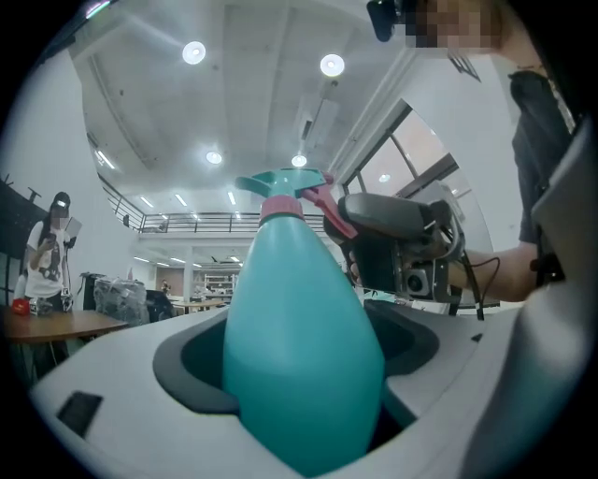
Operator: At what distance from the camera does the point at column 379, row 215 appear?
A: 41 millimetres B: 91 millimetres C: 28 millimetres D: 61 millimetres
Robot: B
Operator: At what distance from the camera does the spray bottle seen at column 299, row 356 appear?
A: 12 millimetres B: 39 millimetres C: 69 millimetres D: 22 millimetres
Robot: B
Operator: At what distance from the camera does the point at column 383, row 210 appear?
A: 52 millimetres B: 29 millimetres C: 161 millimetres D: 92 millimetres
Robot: D
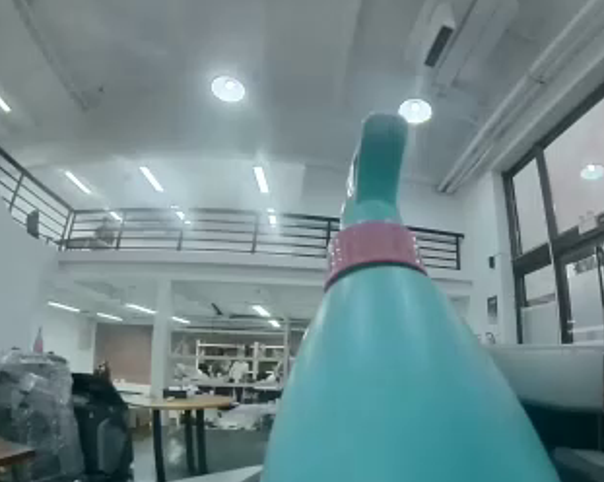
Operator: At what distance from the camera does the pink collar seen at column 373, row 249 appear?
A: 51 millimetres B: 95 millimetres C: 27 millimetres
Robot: B
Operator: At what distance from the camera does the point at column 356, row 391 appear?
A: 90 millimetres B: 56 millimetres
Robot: B
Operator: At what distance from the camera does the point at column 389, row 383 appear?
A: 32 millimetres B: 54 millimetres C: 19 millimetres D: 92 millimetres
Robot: B
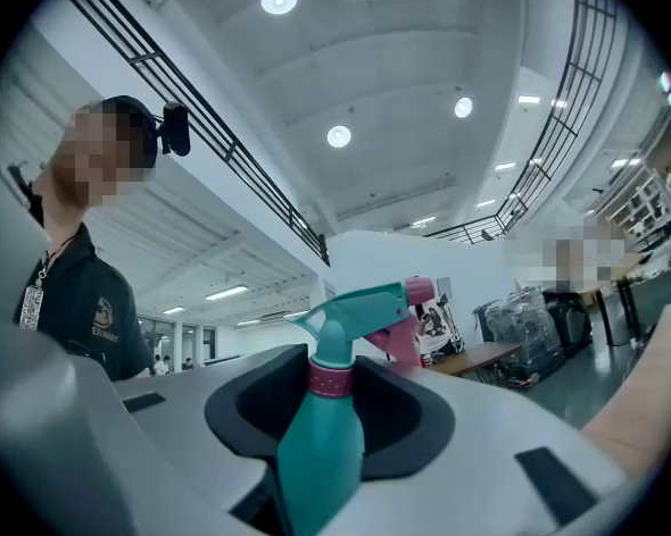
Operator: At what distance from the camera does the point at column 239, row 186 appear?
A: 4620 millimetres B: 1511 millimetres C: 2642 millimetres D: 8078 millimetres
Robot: B
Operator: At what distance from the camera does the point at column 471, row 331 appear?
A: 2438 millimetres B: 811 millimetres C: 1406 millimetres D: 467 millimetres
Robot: A
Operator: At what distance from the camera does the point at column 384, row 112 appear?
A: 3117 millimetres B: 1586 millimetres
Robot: A
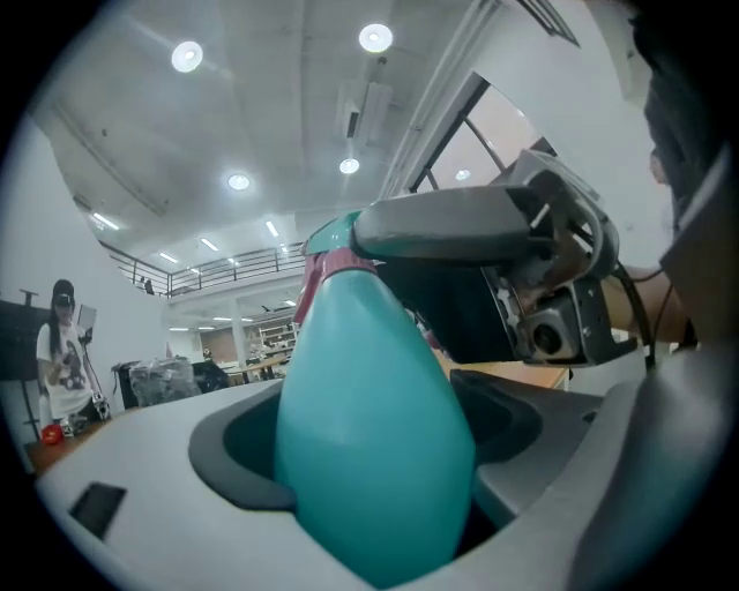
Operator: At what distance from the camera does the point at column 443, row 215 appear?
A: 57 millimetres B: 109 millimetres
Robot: A
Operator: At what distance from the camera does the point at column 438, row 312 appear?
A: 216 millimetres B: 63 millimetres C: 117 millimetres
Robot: C
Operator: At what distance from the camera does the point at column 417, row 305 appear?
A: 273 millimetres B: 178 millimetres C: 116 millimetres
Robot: C
